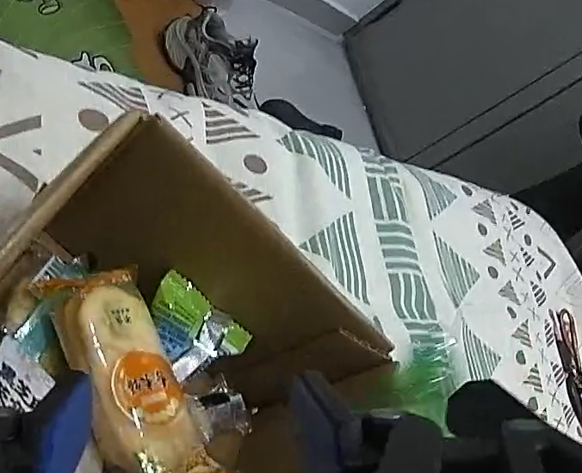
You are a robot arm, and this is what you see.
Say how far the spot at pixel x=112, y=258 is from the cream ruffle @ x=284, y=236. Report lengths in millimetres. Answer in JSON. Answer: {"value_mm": null}
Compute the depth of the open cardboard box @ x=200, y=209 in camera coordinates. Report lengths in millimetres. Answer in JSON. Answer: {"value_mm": 250}
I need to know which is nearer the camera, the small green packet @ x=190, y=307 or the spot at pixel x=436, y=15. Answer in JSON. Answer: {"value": "small green packet @ x=190, y=307"}
